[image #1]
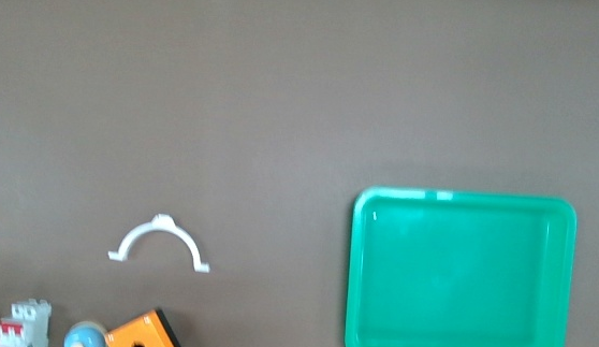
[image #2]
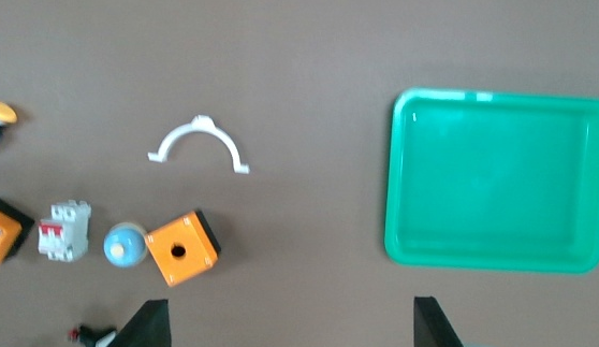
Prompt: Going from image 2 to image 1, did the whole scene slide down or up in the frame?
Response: Down.

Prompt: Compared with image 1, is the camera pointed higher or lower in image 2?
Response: Lower.

